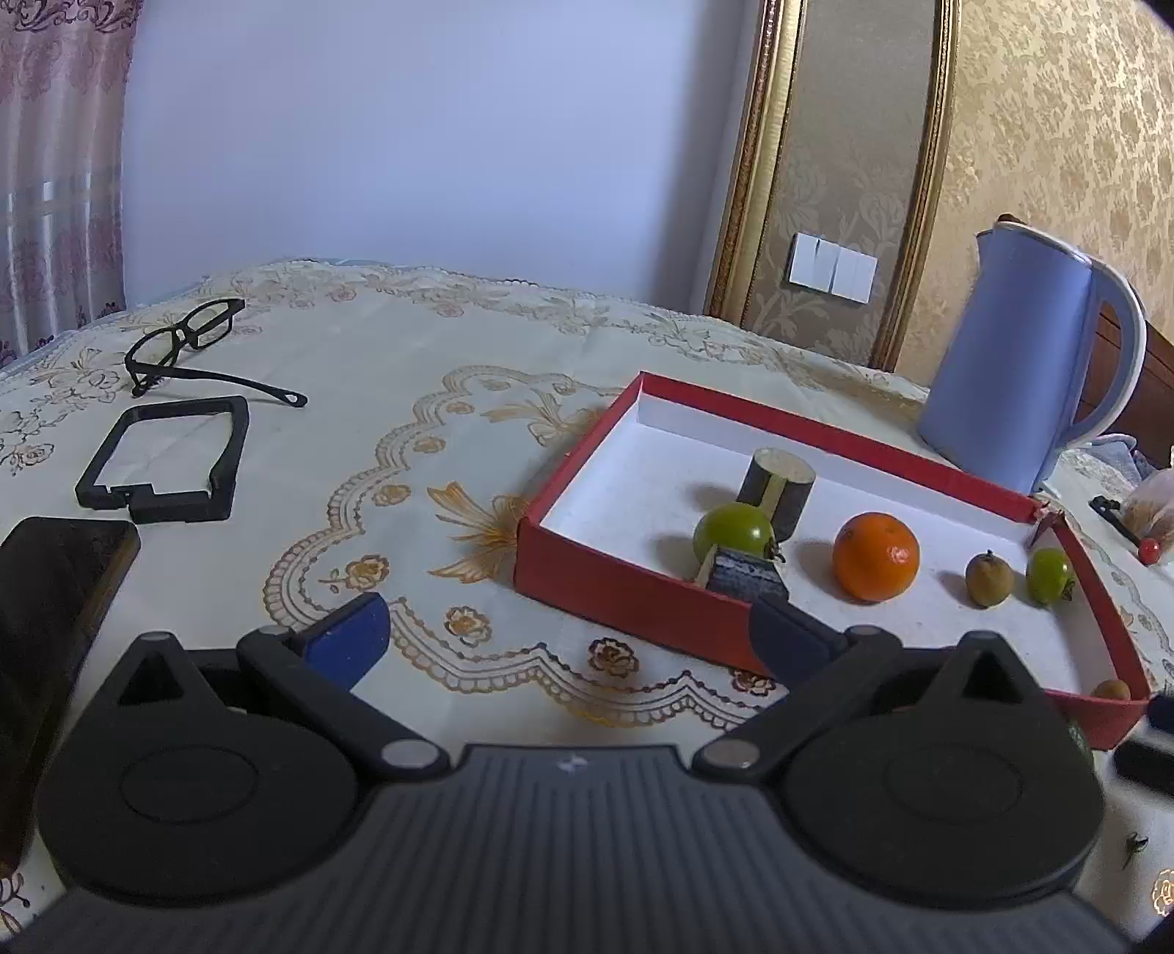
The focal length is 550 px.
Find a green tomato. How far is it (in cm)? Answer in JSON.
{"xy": [734, 529], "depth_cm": 20.8}
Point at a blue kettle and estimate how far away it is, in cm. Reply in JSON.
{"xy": [1028, 366], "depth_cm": 33.4}
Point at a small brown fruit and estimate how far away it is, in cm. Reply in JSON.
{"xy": [990, 579], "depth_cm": 21.9}
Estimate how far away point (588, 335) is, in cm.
50.0
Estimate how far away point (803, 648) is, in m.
0.100
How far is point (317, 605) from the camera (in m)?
0.177
